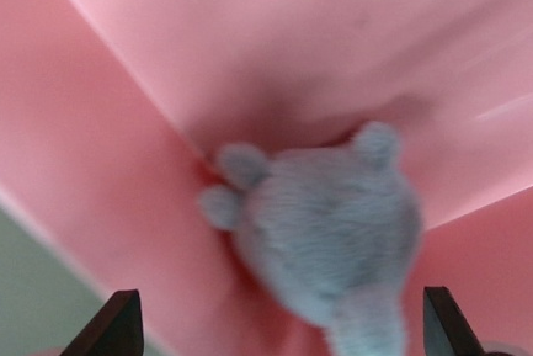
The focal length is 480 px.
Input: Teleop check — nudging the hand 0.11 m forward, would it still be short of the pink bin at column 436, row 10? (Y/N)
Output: N
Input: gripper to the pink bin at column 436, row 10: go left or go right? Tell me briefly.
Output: Going by the photo, right.
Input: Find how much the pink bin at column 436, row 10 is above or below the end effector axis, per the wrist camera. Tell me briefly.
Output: I'd say 0.104 m up.
